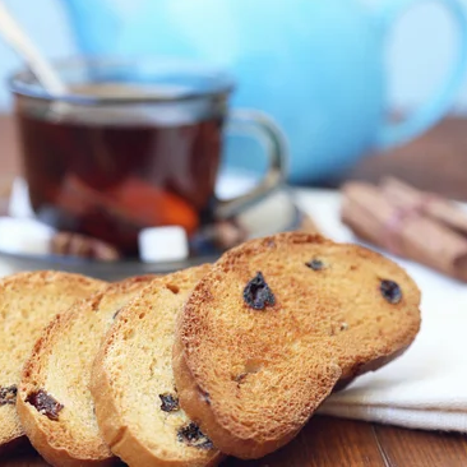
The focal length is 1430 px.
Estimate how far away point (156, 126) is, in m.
0.58
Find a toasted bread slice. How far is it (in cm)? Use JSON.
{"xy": [286, 336], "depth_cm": 48.6}
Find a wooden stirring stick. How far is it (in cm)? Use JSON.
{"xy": [13, 33], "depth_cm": 62.0}
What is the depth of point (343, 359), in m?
0.49
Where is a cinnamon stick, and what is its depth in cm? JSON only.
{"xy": [411, 234], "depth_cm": 60.8}
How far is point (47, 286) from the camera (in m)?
0.52
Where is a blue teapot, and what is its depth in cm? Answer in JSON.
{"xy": [280, 50], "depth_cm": 69.2}
